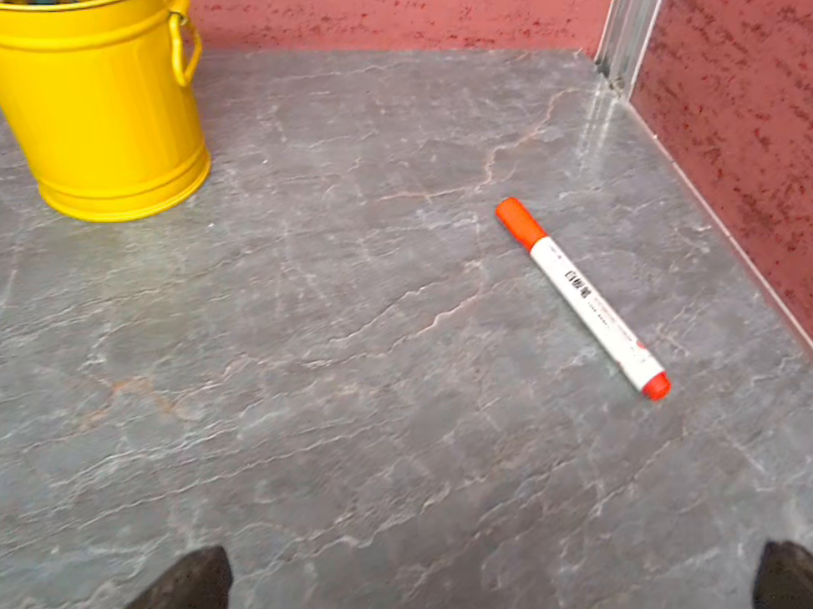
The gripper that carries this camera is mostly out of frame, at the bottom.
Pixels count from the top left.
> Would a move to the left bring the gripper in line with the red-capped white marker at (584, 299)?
no
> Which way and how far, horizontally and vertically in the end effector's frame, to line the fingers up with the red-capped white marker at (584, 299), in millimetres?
52 millimetres to the right; 67 millimetres down
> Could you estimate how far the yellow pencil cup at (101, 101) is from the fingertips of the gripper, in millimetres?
about 288 millimetres
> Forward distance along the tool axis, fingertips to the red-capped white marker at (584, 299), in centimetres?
about 20.7 centimetres
